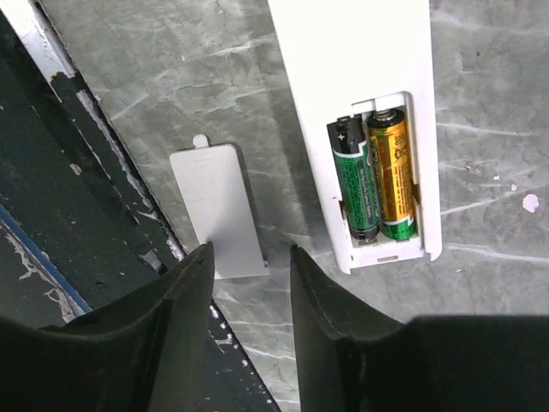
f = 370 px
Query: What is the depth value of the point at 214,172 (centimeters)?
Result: 13.4 centimeters
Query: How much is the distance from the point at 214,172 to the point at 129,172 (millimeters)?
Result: 32 millimeters
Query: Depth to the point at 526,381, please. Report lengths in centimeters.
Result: 3.1 centimeters
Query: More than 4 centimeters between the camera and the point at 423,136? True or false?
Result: true
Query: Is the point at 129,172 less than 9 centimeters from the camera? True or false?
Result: false
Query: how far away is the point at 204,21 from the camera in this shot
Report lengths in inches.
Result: 4.2 inches
